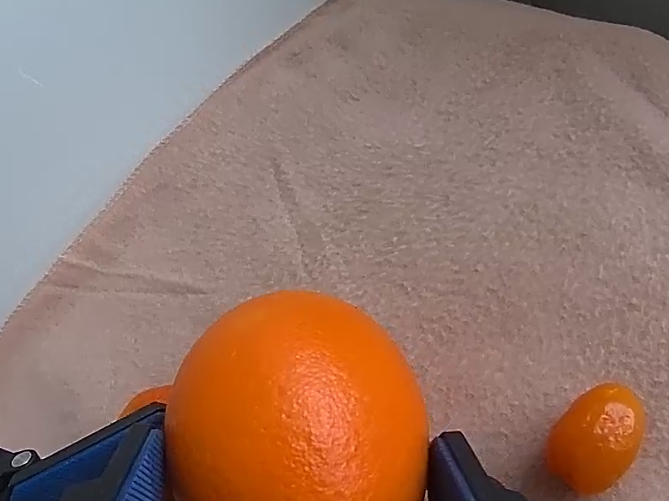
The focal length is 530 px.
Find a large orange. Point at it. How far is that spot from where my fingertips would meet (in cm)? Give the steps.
Where the fingertips would meet: pixel (295, 448), depth ~ 12.9 cm
Large orange: pixel (294, 425), depth ~ 9.9 cm
Ahead = object depth - fingertip depth = 9.9 - 12.9 = -3.0 cm
Right of the fingertips ~ 0.0 cm
Down from the fingertips ~ -1.3 cm
Distance = sqrt(ahead**2 + right**2 + down**2) = sqrt((-3.0)**2 + 0.0**2 + (-1.3)**2) = 3.3 cm
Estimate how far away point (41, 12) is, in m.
0.186
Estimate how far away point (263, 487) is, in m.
0.097
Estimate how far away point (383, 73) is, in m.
0.224
